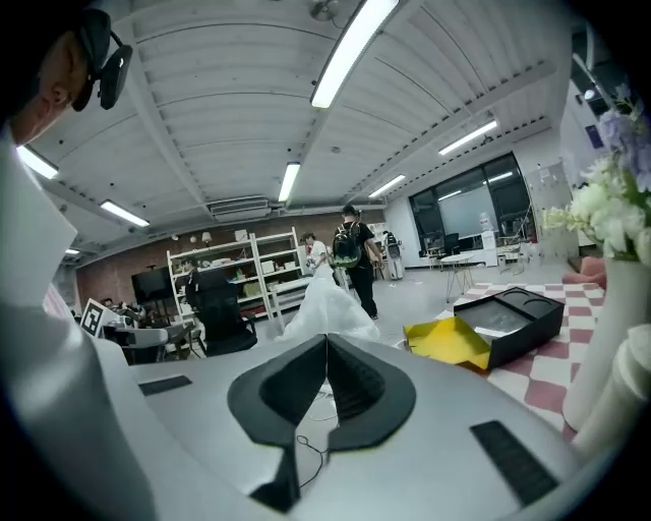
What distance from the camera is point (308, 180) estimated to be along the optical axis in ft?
10.900

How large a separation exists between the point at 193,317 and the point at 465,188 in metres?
7.590

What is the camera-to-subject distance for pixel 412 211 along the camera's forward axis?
4.750 meters

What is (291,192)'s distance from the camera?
323.9 cm

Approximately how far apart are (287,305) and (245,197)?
274.6cm

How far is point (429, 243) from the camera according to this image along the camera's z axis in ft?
14.887

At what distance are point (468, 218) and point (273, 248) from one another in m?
5.461

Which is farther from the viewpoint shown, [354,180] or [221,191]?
[354,180]

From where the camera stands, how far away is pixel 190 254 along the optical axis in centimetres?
268.3

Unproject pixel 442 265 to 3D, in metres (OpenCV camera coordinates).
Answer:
(3.361, 0.173, 3.913)

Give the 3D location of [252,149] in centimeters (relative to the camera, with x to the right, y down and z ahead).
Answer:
(-115.4, -167.8, 190.6)

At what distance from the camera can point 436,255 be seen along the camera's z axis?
394.9cm

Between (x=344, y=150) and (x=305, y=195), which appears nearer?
(x=344, y=150)

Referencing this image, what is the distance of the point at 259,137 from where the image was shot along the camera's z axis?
5.685 feet

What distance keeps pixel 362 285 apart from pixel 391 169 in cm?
277.9

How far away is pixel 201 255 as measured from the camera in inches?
116.97

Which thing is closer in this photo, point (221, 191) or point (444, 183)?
point (221, 191)

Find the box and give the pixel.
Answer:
[498, 325]
